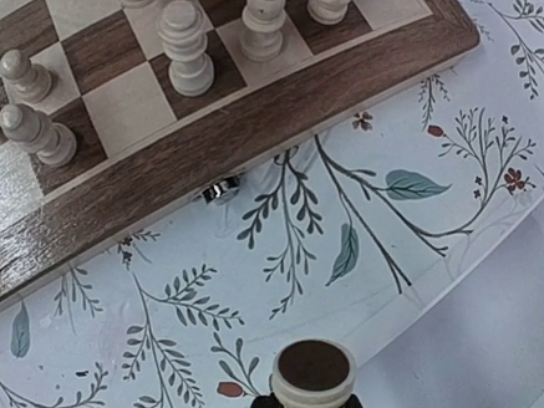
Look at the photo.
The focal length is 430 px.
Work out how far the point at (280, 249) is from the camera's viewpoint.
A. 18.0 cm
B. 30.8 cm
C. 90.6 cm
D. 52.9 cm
A. 18.0 cm
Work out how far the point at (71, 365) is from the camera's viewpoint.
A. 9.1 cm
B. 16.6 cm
B. 16.6 cm
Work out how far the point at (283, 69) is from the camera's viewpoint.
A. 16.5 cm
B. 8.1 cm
A. 16.5 cm
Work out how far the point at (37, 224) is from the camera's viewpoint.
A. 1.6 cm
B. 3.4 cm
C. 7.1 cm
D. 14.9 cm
D. 14.9 cm
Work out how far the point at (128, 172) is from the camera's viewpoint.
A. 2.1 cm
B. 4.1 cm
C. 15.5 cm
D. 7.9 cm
C. 15.5 cm
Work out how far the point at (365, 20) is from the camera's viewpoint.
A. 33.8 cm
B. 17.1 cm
B. 17.1 cm
